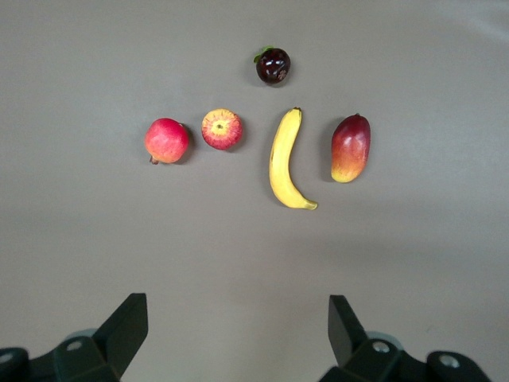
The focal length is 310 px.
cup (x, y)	Not in this picture.
